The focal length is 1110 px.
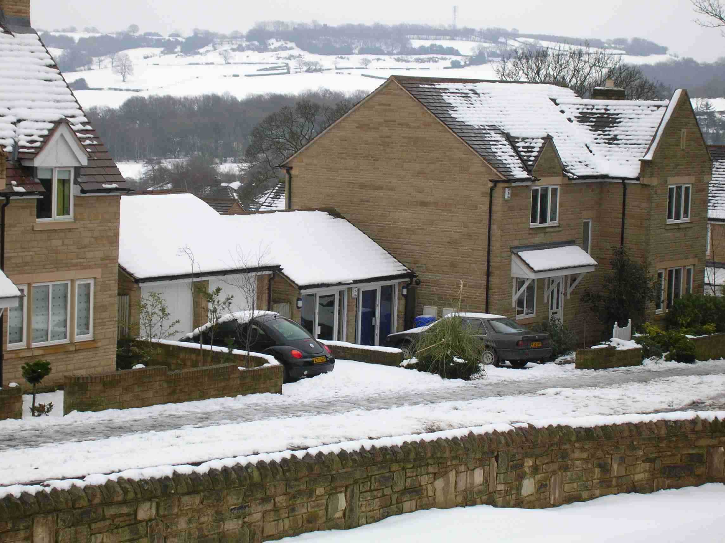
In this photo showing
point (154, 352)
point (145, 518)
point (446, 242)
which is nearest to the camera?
point (145, 518)

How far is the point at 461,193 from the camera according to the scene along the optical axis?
110ft

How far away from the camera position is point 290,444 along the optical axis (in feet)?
48.7

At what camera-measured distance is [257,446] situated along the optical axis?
14.6 metres

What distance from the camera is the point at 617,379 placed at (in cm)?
2641

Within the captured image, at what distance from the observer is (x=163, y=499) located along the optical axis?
12750mm

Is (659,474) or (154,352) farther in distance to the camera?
(154,352)

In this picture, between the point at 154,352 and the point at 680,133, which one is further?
the point at 680,133

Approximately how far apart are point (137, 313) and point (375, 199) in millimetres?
11314

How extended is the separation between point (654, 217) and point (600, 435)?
67.6ft

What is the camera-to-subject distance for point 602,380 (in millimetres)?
26202

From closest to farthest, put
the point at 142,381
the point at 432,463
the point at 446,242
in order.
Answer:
the point at 432,463
the point at 142,381
the point at 446,242

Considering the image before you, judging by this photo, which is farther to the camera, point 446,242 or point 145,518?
point 446,242

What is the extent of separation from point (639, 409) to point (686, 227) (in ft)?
63.1

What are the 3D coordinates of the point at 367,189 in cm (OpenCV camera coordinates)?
(17, -264, 3559)

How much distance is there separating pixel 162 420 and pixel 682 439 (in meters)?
8.66

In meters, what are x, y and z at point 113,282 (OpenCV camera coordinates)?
(-5.37, 0.24, 24.03)

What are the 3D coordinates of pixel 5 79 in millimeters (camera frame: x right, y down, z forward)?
(-7486, -4029, 23314)

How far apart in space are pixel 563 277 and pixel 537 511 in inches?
800

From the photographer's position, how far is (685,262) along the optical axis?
38.8 metres

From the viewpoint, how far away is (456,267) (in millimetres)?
33937

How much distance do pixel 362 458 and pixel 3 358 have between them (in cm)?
1017

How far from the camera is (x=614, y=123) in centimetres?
3862
